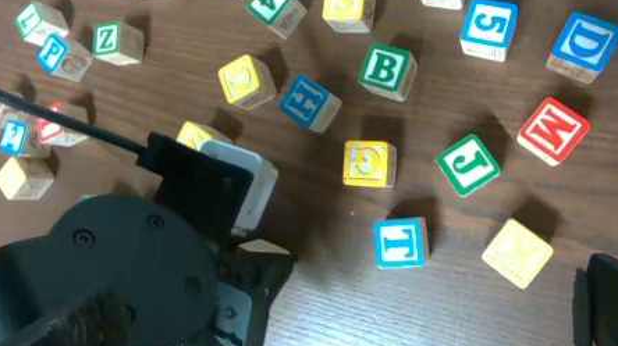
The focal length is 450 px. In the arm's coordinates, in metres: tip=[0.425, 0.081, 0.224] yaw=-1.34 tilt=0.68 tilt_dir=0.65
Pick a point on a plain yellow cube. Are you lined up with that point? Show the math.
Plain yellow cube: at (517, 253)
Spot straight below the gripper: (443, 250)
Error right in the image ≈ 0.047 m
Error up in the image ≈ 0.001 m
Image right, in the arm's axes = (cos(yaw), sin(yaw)) = (cos(-1.34), sin(-1.34)) = (0.229, -0.973)
Image up, in the arm's axes = (-sin(yaw), cos(yaw)) = (0.973, 0.229)
Move = error right · image right + error up · image up = 0.047 · (0.229, -0.973) + 0.001 · (0.973, 0.229) = (0.012, -0.046) m
Goal = tip + move = (0.425, 0.081) + (0.012, -0.046) = (0.437, 0.035) m
Length of the move = √(0.012² + (-0.046)²) = 0.048 m
Lined up (within 0.02 m)? 0.048 ≥ 0.02, so no
